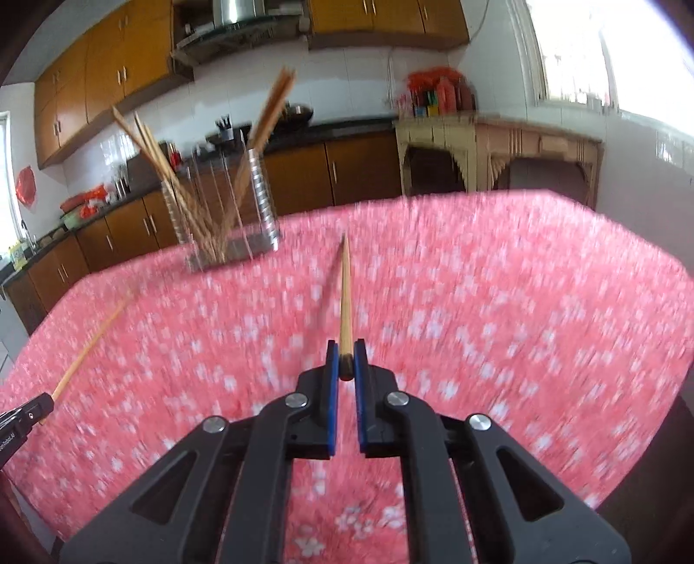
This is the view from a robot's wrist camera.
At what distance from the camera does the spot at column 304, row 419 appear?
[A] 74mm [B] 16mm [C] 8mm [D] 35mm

A

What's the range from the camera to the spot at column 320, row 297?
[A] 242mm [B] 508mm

A

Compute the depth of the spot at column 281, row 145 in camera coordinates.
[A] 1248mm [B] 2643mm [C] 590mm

A

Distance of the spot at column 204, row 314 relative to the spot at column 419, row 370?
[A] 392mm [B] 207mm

B

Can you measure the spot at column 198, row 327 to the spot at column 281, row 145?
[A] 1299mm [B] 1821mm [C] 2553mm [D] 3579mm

A

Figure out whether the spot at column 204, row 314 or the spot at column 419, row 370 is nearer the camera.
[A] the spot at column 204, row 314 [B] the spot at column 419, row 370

B

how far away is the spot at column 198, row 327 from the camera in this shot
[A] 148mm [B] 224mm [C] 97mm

B

